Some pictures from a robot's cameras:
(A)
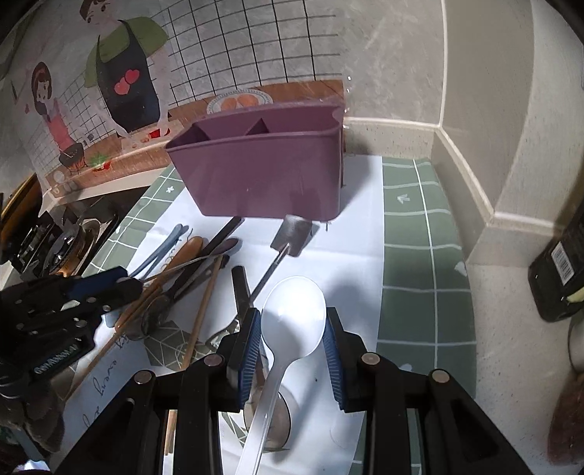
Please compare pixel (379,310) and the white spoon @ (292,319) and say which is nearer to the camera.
The white spoon @ (292,319)
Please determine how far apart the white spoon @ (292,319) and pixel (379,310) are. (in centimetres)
Approximately 10 cm
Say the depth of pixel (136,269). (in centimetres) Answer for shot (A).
Approximately 25 cm
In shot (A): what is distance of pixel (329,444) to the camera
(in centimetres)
Approximately 11 cm
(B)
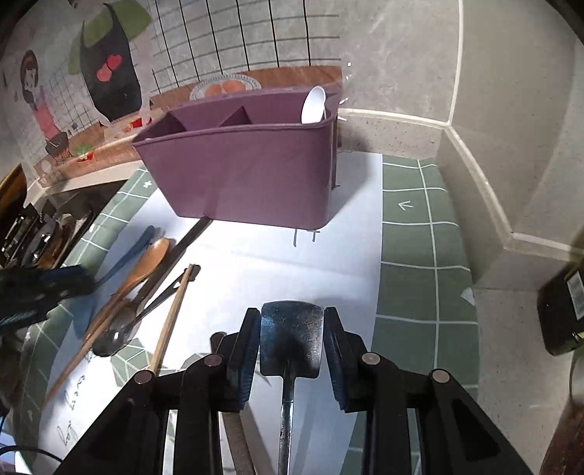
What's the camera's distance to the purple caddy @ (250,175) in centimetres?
Approximately 18 cm
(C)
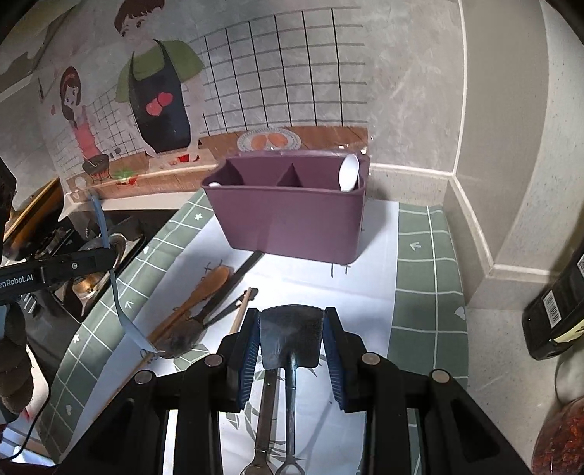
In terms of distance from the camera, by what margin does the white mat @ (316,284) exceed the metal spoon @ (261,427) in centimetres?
Approximately 11 cm
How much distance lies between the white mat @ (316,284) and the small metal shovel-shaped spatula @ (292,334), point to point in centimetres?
Approximately 15 cm
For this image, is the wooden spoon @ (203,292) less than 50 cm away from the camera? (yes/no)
Yes
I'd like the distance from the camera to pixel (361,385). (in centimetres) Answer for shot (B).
Approximately 7 cm
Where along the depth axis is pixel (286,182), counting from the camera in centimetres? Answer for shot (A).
Approximately 22 cm
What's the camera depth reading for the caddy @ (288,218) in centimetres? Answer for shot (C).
Approximately 25 cm
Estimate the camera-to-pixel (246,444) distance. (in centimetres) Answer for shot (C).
Approximately 14 cm
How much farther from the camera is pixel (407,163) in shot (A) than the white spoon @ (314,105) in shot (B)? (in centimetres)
12 cm
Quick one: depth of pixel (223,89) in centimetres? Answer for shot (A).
Approximately 32 cm
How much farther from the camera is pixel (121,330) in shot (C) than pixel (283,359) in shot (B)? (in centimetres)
13 cm
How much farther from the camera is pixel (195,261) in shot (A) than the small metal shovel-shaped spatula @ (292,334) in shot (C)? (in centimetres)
13 cm
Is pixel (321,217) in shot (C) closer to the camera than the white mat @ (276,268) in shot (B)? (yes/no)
No
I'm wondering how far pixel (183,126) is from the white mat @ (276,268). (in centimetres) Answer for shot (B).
Approximately 20 cm
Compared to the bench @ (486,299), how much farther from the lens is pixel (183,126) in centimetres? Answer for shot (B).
Approximately 9 cm
